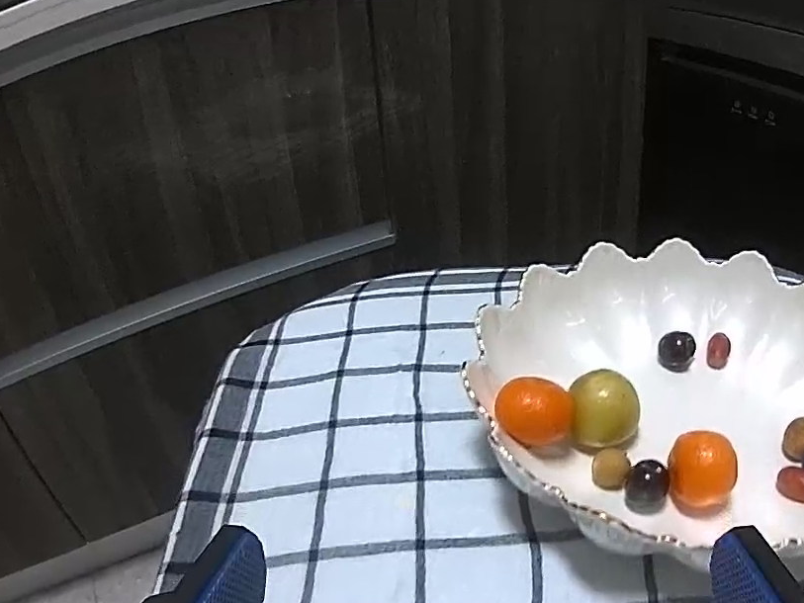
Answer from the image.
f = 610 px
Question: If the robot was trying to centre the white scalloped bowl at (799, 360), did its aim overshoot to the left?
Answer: yes

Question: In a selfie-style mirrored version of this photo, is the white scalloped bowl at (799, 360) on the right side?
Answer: no

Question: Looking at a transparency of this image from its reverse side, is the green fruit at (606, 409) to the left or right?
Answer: left

